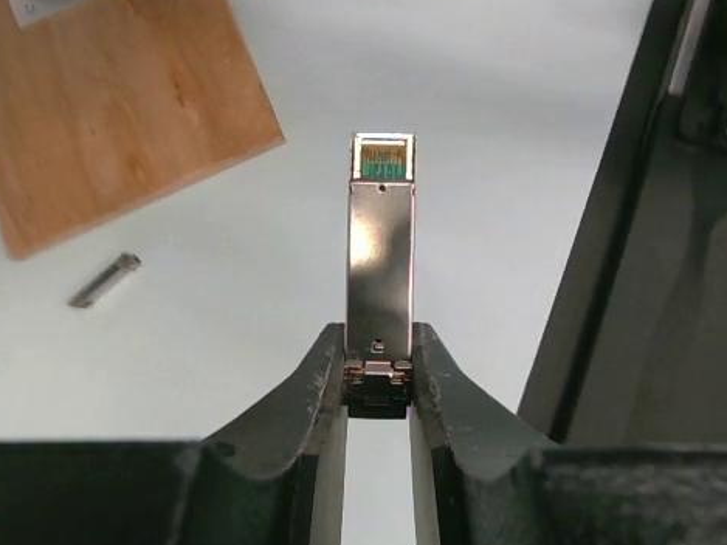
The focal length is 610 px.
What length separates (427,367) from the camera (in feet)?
0.361

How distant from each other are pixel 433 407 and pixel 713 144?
40.4 centimetres

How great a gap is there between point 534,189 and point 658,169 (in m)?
0.086

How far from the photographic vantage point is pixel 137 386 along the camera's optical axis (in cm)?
43.8

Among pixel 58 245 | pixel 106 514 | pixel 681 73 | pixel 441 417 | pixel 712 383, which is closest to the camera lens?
pixel 106 514

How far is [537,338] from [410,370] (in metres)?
0.311

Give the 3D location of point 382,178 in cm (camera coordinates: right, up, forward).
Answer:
(0.4, 2.0, 12.8)

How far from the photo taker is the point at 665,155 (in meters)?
0.412

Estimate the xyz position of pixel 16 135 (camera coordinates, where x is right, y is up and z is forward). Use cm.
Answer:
(-26.3, 10.4, 46.4)

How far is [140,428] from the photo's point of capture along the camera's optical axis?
434mm

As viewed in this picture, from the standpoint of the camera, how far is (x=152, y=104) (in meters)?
0.453

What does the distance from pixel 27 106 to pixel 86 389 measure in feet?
0.722

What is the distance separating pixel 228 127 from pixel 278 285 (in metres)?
0.122

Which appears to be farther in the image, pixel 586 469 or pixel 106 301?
pixel 106 301

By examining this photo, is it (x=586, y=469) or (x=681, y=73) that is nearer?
(x=586, y=469)

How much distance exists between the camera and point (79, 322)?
17.70 inches

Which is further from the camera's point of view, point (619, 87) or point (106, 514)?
point (619, 87)

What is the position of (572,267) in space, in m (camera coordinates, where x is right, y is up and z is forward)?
(0.145, 0.004, 0.413)

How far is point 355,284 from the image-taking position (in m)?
0.130

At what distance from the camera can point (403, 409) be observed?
12.8cm

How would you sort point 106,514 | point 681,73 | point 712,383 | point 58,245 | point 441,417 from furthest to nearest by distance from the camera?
1. point 58,245
2. point 681,73
3. point 712,383
4. point 441,417
5. point 106,514

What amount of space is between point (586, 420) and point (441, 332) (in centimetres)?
11.3

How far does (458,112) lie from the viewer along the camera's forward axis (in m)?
0.437
